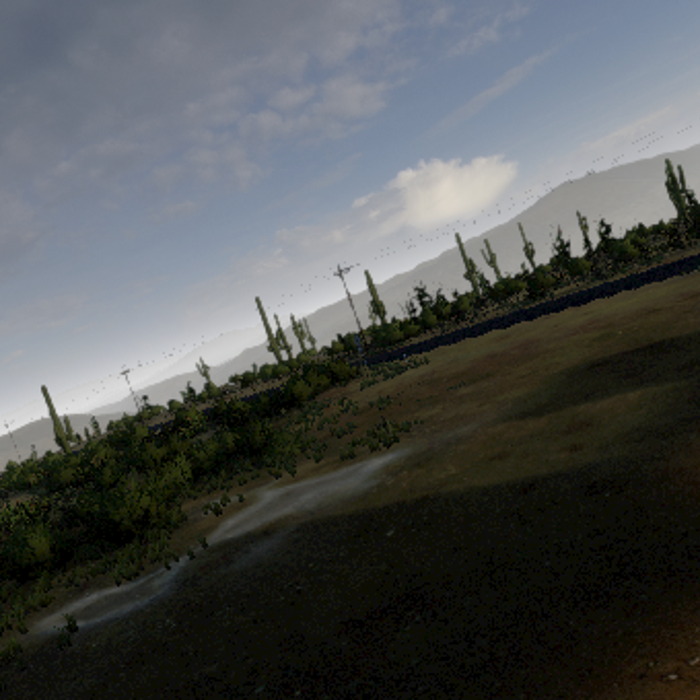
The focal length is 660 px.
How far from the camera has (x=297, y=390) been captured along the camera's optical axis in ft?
122

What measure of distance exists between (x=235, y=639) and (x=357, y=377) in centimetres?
2955

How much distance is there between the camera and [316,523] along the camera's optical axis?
14753 millimetres

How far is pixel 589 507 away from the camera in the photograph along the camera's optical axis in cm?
981

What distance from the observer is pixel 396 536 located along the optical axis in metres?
11.9

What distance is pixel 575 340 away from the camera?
25735 mm

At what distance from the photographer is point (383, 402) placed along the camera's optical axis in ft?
92.5

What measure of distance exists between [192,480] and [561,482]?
1877 centimetres

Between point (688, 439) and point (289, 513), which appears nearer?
point (688, 439)

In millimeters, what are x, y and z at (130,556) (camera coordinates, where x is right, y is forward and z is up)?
(-5956, 17698, -5655)

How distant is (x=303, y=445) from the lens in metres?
24.9

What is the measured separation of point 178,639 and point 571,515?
669cm

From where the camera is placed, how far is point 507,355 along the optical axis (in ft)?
94.5

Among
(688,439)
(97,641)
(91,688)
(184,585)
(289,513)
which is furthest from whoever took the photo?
(289,513)

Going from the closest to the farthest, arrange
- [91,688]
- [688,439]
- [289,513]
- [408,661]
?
1. [408,661]
2. [91,688]
3. [688,439]
4. [289,513]

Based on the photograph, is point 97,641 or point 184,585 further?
point 184,585

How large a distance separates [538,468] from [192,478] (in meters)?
18.1

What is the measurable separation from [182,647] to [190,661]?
2.41 ft

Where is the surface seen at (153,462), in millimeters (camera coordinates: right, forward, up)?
(-10170, 33783, -5880)

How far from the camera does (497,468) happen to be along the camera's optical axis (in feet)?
45.2

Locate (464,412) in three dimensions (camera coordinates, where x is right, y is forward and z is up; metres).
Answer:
(3.56, 20.66, -2.02)

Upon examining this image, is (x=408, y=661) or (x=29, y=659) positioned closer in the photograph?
(x=408, y=661)

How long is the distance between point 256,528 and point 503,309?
3718 cm
